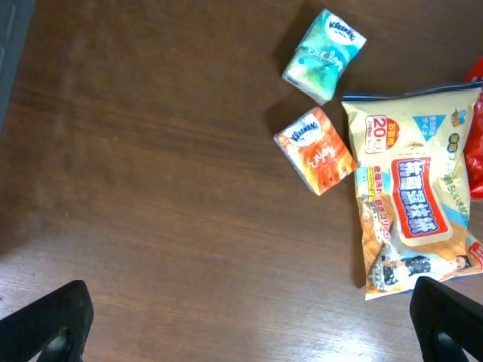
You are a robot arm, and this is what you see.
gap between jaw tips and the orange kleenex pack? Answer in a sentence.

From the end effector fingertips to the orange kleenex pack it is 242 mm.

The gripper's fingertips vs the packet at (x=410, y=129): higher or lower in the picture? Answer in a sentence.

The gripper's fingertips are lower in the picture.

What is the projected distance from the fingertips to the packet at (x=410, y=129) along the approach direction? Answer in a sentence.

Looking down the gripper's axis, the fingertips are behind the packet at (x=410, y=129) by 244 mm.

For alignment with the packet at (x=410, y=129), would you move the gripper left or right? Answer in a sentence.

To grasp the packet at (x=410, y=129), the jaws have to slide right.

